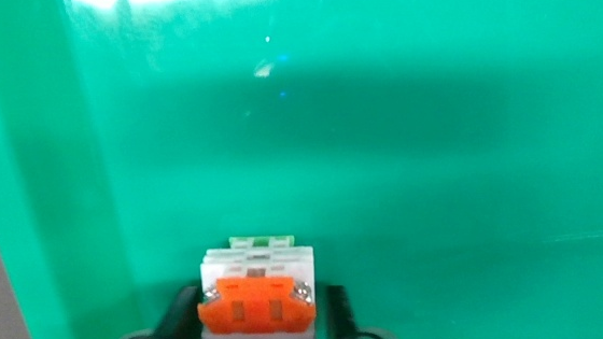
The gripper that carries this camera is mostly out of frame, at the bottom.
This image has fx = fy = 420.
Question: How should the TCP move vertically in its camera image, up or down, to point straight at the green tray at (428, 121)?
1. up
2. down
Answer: 1

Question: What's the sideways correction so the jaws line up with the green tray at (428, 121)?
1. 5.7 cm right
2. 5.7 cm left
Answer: 1

